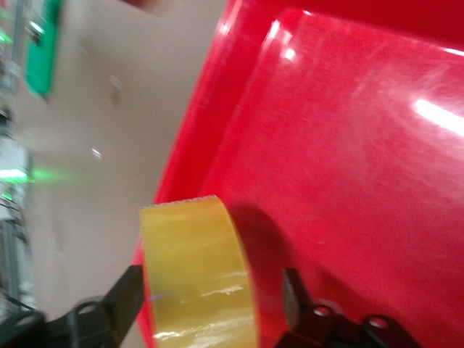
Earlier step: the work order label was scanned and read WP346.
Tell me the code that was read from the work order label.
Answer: WP346
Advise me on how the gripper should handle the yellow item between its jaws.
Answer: Close the jaws gently on both sides of the roll so it doesn't get squashed or slip.
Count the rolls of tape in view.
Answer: There is one roll of tape.
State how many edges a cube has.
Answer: A cube has twelve edges.
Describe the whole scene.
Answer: A roll of yellow tape sits between two black gripper jaws, overlapping the edge of a shiny red tray or bin. The tray fills most of the right side, with a plain beige surface to its left. Blurry equipment with green lights runs along the left edge.
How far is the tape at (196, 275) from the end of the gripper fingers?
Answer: About 3.9 centimetres from the tape at (196, 275).
